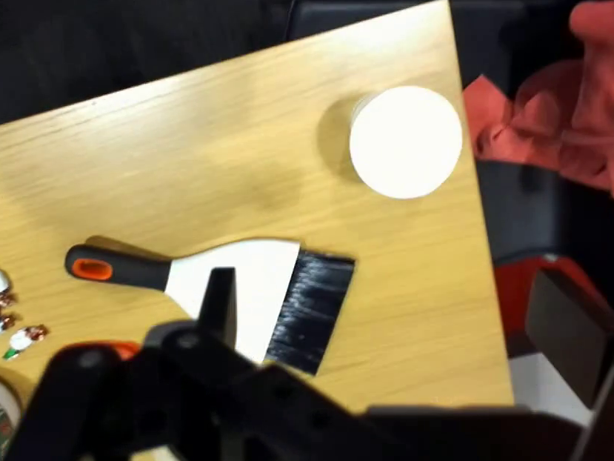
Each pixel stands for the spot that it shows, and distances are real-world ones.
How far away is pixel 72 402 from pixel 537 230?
0.95 m

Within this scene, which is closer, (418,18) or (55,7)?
(418,18)

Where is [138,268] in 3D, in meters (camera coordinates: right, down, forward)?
(-0.174, 0.040, 0.555)

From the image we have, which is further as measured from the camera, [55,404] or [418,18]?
[418,18]

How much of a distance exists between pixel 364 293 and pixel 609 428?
531mm

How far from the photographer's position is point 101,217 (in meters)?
0.56

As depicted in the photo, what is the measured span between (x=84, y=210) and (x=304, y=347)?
0.28 metres

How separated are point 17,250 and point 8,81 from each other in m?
0.95

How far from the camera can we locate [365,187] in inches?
22.56

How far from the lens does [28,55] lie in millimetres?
1293

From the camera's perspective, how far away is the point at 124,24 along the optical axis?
1278 mm

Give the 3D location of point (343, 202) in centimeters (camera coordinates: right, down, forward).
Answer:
(3.8, -2.9, 57.6)

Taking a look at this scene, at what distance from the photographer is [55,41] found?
1.28 meters

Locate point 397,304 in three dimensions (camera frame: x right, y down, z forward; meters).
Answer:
(0.102, 0.083, 0.621)

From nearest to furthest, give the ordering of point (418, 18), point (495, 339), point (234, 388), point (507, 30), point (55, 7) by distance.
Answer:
point (234, 388) → point (418, 18) → point (495, 339) → point (507, 30) → point (55, 7)

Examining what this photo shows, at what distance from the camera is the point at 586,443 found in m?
0.08

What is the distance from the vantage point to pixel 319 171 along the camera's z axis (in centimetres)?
56.3

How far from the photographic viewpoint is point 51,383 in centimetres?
9.8

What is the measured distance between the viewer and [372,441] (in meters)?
0.08

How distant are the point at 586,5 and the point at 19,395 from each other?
781mm

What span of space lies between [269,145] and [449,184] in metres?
0.19

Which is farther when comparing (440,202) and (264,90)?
(440,202)

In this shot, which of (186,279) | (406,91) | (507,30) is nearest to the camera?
(406,91)
